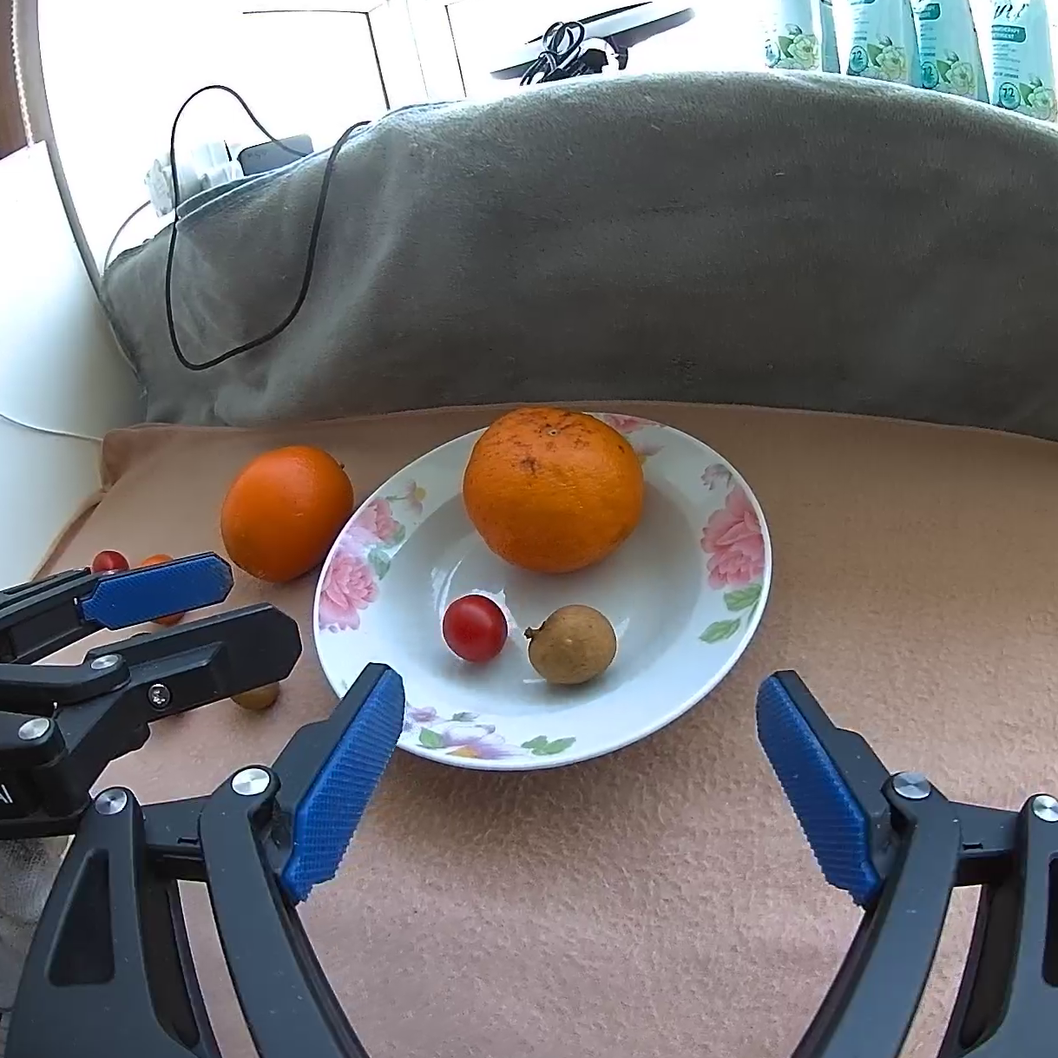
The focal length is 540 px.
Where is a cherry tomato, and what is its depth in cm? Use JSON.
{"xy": [474, 625], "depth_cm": 18.8}
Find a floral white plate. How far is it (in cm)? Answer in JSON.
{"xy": [681, 593], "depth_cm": 19.5}
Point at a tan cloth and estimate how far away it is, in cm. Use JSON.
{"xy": [627, 930], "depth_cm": 12.3}
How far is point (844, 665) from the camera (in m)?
0.172
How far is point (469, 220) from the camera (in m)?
0.218
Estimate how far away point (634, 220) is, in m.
0.209
